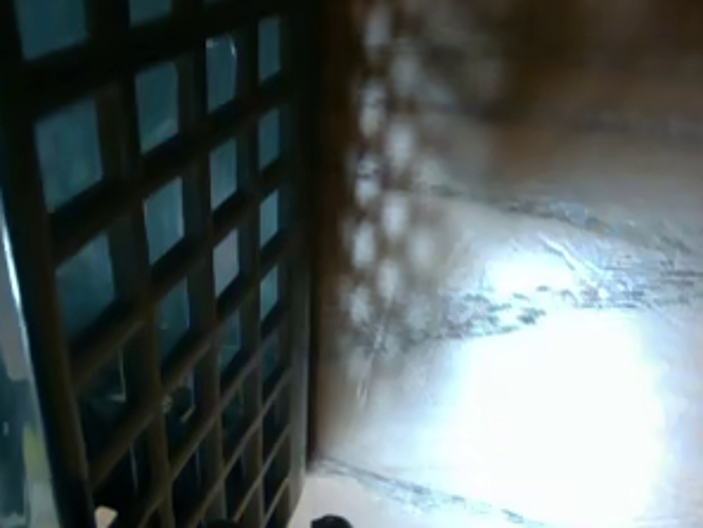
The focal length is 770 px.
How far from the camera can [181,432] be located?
0.348 ft

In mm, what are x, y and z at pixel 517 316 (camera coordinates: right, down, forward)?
(27, 9, 131)

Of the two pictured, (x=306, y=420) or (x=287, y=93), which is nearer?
(x=287, y=93)

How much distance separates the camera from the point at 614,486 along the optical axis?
0.452 ft

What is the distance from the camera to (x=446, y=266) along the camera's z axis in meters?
0.132

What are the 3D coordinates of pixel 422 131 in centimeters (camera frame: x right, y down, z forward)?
(1.1, -2.1, 12.4)

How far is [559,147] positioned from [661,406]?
46 millimetres

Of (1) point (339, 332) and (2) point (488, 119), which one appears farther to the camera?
(1) point (339, 332)

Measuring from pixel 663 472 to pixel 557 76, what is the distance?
2.71 inches

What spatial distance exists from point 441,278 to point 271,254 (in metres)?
0.030

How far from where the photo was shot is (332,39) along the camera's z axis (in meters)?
0.122

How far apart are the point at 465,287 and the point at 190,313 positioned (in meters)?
0.051

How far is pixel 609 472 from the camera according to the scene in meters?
0.137

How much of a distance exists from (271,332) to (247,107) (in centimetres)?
4.0

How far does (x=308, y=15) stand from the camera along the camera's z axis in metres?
0.118

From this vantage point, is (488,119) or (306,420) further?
(306,420)

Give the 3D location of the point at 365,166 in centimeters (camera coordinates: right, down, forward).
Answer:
(0.2, -1.6, 12.9)

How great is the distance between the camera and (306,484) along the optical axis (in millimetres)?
164

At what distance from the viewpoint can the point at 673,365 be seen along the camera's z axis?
12.5cm

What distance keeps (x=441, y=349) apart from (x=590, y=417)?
27mm

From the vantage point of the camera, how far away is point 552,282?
12.7 centimetres
